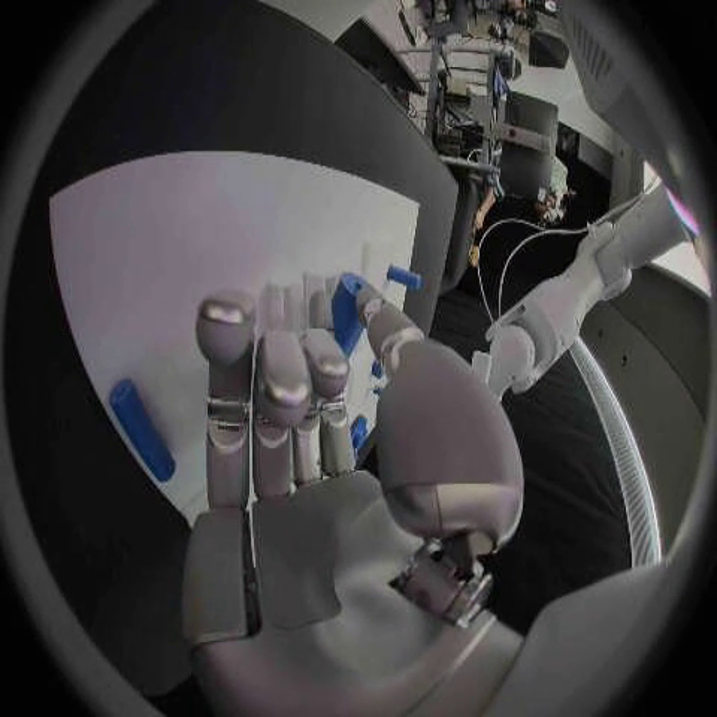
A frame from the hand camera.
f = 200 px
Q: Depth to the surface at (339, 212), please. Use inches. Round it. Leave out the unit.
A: 6
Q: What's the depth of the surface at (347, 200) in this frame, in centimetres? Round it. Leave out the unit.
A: 15
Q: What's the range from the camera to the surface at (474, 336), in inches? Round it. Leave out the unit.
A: 72
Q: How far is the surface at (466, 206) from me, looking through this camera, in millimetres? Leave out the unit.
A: 1063
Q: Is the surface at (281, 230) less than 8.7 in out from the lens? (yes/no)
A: yes
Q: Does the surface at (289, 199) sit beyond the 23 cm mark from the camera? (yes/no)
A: no
